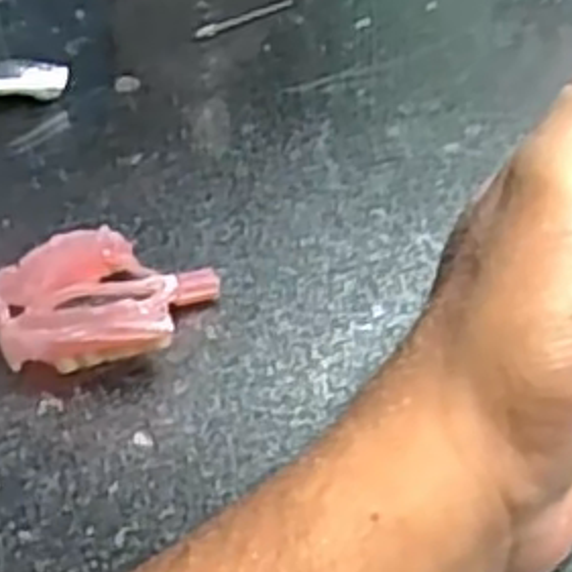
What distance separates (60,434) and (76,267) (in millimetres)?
60

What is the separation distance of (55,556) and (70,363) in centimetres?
6.0

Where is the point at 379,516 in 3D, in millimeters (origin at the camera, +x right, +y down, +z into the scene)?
(18, 44, 220)

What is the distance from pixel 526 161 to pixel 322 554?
0.089 m

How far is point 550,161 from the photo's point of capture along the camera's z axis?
0.233 metres

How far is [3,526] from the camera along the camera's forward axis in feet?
1.028

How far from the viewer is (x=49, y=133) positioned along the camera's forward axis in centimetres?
45.2

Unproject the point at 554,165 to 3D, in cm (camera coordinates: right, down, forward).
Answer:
(5.4, -2.4, 23.2)

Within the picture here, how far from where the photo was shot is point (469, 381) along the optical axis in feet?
0.751

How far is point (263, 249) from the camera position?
0.393m

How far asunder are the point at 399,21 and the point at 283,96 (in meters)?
0.076

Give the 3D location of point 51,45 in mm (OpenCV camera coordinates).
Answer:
(-99, -101, 505)

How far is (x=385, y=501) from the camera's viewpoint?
0.222 meters

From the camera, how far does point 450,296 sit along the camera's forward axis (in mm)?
240

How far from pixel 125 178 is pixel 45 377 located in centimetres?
10.0

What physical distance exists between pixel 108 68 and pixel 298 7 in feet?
0.293

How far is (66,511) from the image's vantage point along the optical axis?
31.5 cm

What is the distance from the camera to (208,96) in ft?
1.521
